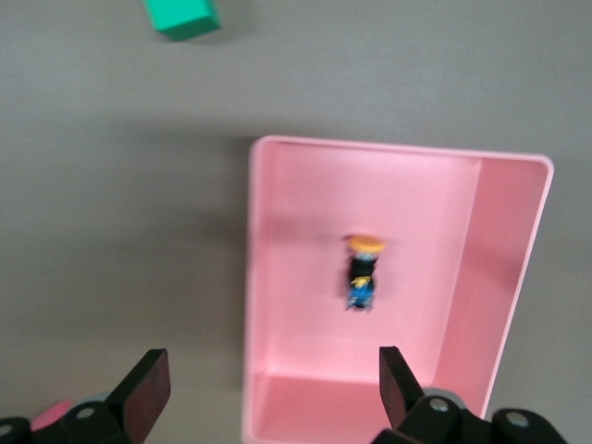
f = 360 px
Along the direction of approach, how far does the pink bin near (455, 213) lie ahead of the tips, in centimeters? 23.7
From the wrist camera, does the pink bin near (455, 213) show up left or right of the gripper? right
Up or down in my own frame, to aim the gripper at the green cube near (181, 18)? up
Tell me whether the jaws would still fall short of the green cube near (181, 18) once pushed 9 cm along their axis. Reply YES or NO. YES
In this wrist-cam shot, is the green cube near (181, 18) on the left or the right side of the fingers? left
